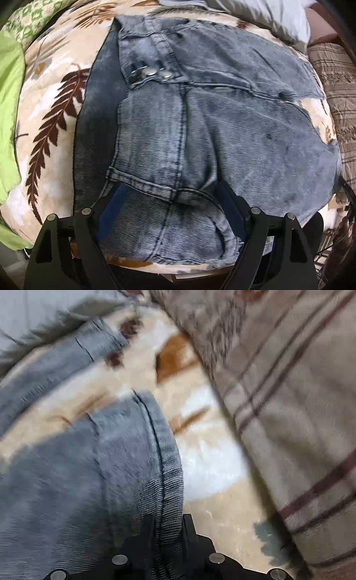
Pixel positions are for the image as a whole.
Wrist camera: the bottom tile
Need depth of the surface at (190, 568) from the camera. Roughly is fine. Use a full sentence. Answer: The surface at (190, 568) appears at a camera distance of 7 centimeters.
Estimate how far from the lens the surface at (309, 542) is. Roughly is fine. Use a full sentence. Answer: In camera coordinates, the surface at (309, 542) has a depth of 10 centimeters.
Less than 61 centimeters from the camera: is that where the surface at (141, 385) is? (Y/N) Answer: Y
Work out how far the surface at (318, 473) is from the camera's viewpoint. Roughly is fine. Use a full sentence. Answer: Along the camera's viewing axis, the surface at (318, 473) is 11 centimeters out.
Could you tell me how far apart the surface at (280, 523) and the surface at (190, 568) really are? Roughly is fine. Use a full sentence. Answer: In the real scene, the surface at (280, 523) and the surface at (190, 568) are separated by 11 centimeters, point to point.
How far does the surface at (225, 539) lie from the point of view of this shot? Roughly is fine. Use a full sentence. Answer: Measured from the camera, the surface at (225, 539) is 14 centimeters away.
